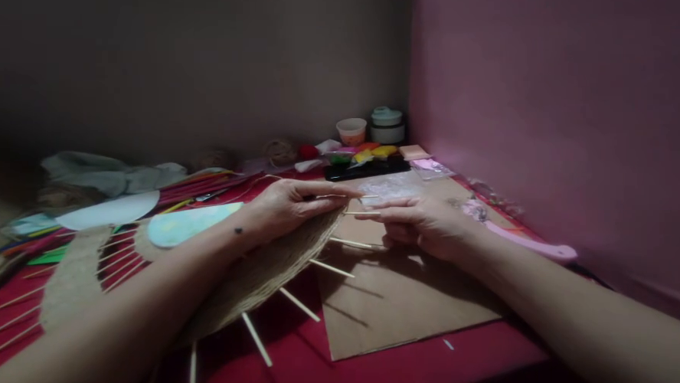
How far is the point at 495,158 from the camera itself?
31.7 cm

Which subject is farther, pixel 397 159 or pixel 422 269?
pixel 397 159

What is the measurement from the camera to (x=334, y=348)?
0.209 m

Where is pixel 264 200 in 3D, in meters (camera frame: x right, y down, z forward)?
(-0.066, 0.010, 0.219)

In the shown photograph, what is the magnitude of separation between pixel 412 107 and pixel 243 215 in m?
0.445

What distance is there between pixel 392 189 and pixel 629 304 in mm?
287

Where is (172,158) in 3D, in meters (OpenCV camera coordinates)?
(-0.337, -0.089, 0.512)

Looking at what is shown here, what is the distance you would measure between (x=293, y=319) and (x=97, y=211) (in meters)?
0.407

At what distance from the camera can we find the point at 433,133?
440mm

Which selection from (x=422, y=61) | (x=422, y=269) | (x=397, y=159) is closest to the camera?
(x=422, y=269)

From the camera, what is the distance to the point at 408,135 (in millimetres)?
534

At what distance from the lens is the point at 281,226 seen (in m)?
0.220

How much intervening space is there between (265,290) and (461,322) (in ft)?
0.582

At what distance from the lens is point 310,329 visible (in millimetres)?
228

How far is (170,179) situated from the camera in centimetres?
50.3

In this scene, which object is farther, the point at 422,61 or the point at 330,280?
the point at 422,61

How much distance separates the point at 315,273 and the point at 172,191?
355 mm

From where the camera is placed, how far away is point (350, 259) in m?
0.285

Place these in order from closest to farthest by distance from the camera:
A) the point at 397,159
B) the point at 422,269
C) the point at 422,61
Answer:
the point at 422,269 → the point at 422,61 → the point at 397,159

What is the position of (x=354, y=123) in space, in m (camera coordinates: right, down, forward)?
(0.033, -0.200, 0.532)

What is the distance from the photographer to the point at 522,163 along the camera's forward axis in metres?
0.291

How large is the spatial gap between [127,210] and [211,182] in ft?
0.447

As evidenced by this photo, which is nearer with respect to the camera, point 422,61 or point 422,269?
point 422,269
